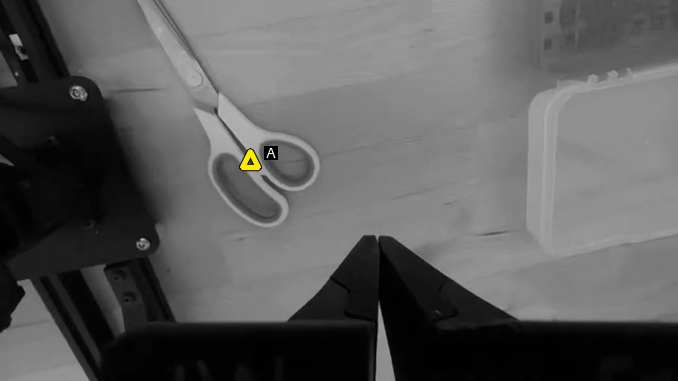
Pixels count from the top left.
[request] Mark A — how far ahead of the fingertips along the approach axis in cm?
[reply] 15
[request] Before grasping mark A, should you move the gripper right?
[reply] no
